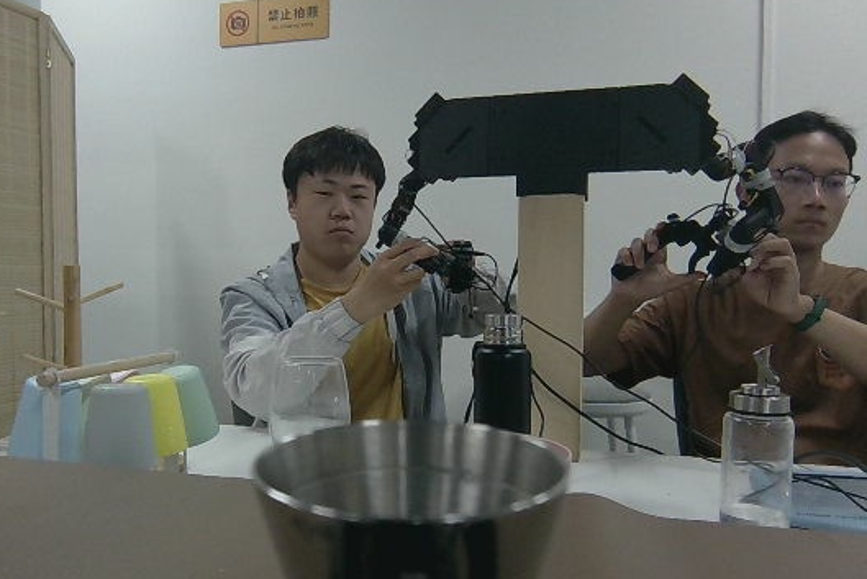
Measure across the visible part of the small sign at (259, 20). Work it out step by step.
True size ≈ 38.6 cm
Opposite edges: (220, 24), (328, 15)
Size in pixels = √((328 - 220)² + (24 - 15)²) = 108 px
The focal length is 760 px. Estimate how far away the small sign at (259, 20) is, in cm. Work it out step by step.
Distance = focal length · true size / size in pixels = 760 · 38.6 / 108 = 271.6 cm
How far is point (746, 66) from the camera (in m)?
2.21
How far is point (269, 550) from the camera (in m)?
0.47
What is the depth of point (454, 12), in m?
2.44
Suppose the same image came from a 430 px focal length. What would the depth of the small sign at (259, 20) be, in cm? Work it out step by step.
Distance = focal length · true size / size in pixels = 430 · 38.6 / 108 = 153.7 cm
